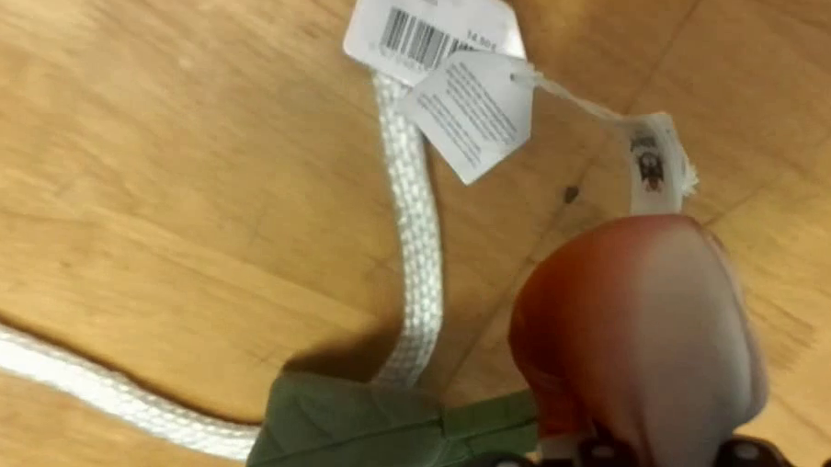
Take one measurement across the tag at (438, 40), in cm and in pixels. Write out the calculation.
True size ≈ 5.3 cm
Edges: (344, 40), (522, 40)
Apparent size = 522 − 344 = 178 px
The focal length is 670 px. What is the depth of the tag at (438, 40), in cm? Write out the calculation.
Distance from the camera = focal length × true size ÷ apparent size = 670 × 5.3 ÷ 178 = 19.9 cm
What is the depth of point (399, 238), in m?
0.233
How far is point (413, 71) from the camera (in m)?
0.202
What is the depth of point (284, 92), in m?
0.202
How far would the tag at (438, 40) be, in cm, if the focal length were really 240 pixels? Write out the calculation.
Distance from the camera = focal length × true size ÷ apparent size = 240 × 5.3 ÷ 178 = 7.1 cm
